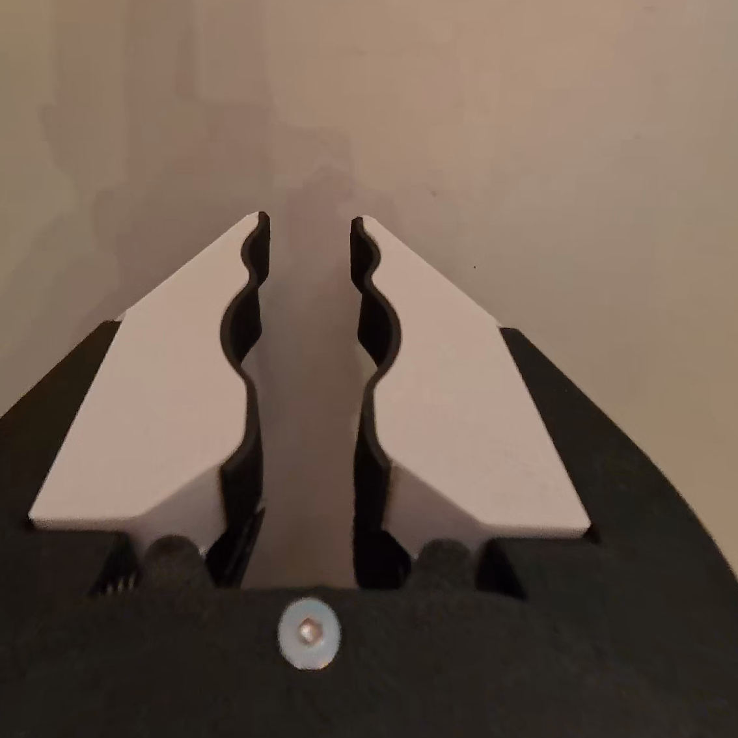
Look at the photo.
what is distance of the spot at x=117, y=86 to the camera
Use millimeters. Number only. Answer: 163
what depth is the spot at x=368, y=464 at
Use millimeters. Number only. Answer: 78
Let me check the distance from the spot at x=193, y=566 to the spot at x=727, y=513. Use millimeters. Number only. Answer: 157
Depth ordering question: the spot at x=607, y=79 in front of the spot at x=193, y=566 relative to the camera? Reply YES or NO. Answer: NO.
Please compute the straight-line distance between the spot at x=368, y=464 and the spot at x=607, y=79. Use millimeters. Number only. Answer: 156
What's the as-the-crow-flies distance from the spot at x=727, y=289 to the spot at x=117, y=86, in millimeters? Number only. Answer: 208
